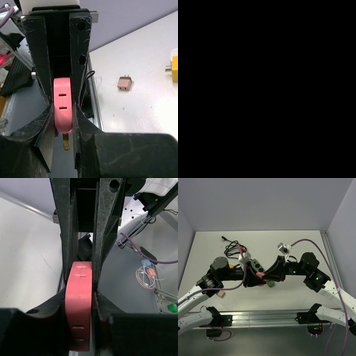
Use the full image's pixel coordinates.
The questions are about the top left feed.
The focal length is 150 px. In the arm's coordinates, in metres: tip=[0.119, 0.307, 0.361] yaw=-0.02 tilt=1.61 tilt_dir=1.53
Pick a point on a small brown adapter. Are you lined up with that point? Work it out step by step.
Small brown adapter: at (125, 83)
Going straight down, the gripper lands at: (63, 106)
Gap right in the image ≈ 0.044 m
Gap up in the image ≈ 0.282 m
Image right, in the arm's axes = (cos(yaw), sin(yaw)) = (cos(-0.02), sin(-0.02)) = (1.000, -0.020)
Image up, in the arm's axes = (-sin(yaw), cos(yaw)) = (0.020, 1.000)
Move = gap right × image right + gap up × image up = 0.044 × (1.000, -0.020) + 0.282 × (0.020, 1.000) = (0.050, 0.281) m
Target = tip + move = (0.119, 0.307) + (0.050, 0.281) = (0.169, 0.588) m
Length of the move = √(0.050² + 0.281²) = 0.285 m
Lined up (within 0.02 m)? 0.285 ≥ 0.02, so no
